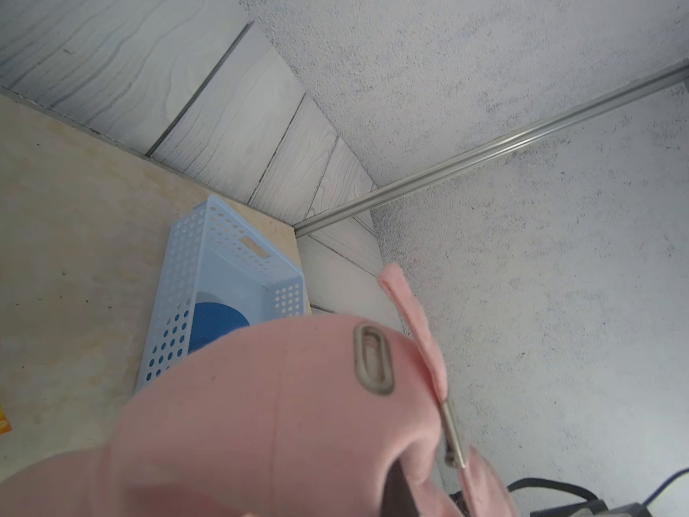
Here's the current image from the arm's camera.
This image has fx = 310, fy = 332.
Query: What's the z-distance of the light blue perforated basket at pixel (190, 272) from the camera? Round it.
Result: 15 inches
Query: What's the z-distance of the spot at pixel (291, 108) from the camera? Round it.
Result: 19 inches
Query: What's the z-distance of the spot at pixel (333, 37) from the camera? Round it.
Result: 15 inches
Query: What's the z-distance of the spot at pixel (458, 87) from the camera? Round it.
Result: 20 inches
